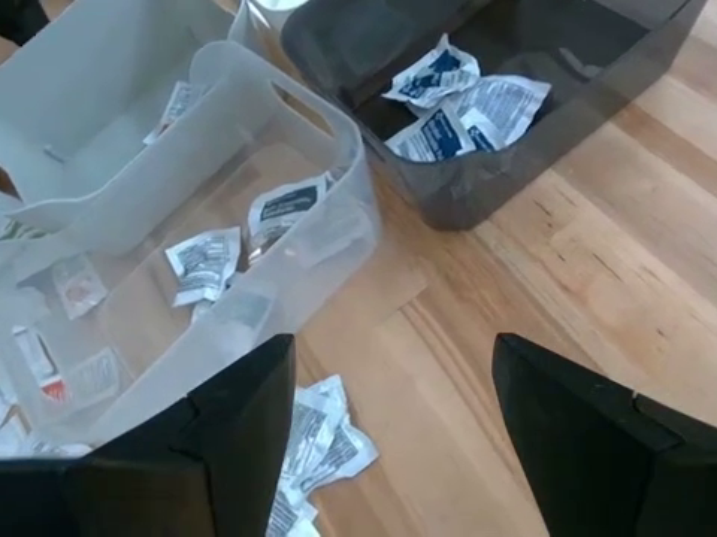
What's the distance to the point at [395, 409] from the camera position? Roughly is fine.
roughly 10 inches
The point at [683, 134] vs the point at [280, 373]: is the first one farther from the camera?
yes
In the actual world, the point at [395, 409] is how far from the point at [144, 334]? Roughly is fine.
roughly 7 inches
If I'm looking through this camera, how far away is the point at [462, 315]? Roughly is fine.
roughly 10 inches
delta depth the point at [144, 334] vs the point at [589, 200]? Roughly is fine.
roughly 2 inches
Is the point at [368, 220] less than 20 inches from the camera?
yes
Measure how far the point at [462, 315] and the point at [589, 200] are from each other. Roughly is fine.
roughly 4 inches
